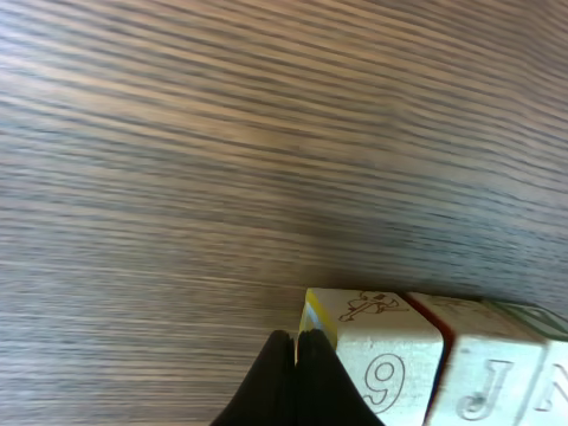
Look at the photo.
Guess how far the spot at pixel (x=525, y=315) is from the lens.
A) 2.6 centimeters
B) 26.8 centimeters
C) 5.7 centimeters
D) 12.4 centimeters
D
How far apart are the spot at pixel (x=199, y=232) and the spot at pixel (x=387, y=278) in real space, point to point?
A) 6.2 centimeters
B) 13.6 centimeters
A
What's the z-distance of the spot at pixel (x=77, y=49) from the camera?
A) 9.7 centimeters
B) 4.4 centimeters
A
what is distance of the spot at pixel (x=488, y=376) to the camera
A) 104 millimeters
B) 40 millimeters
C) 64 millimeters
A
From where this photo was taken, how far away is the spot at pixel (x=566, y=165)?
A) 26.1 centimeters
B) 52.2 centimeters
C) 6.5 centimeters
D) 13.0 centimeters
D
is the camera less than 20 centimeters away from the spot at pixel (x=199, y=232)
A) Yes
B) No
A
